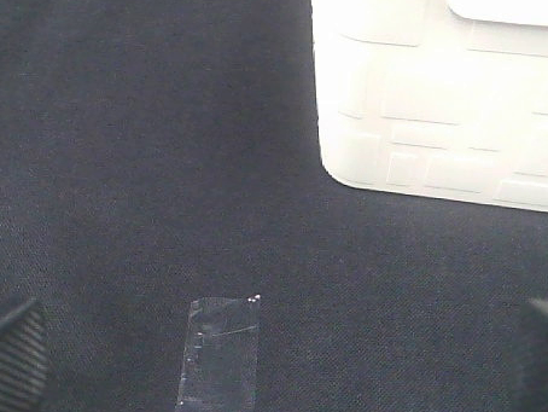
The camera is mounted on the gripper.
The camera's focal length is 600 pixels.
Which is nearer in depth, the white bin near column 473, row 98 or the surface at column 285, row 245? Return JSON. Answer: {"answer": "white bin near column 473, row 98"}
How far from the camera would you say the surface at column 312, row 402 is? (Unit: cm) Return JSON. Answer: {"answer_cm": 34.9}
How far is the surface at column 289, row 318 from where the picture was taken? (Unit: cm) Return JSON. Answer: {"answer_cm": 38.1}
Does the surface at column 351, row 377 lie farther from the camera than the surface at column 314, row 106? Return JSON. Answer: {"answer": false}
